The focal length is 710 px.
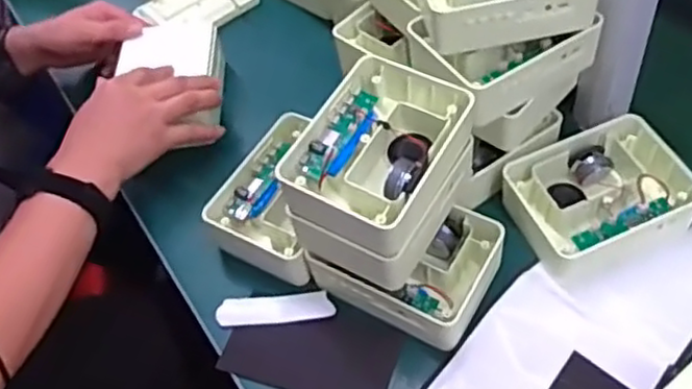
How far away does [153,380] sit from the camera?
3.374 ft

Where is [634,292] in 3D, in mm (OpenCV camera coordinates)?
(243, 80, 607)

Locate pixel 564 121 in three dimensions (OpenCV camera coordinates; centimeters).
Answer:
(20.6, -7.0, 66.5)

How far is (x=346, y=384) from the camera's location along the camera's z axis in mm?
584

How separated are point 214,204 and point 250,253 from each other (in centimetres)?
5.7

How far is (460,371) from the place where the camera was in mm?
572

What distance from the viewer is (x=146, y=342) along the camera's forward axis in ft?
3.298

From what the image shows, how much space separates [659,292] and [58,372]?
2.327 ft

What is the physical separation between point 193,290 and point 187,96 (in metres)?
0.182

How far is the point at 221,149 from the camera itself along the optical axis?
75.7 centimetres

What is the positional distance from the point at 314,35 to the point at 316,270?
404 millimetres

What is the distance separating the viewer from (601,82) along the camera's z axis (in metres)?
0.639

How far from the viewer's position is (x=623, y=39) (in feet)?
1.979

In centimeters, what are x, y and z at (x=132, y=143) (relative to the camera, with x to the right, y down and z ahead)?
(-19.2, -4.8, 65.1)

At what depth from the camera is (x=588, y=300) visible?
0.599 metres

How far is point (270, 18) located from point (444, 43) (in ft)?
1.243

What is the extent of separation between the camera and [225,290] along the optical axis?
0.651m
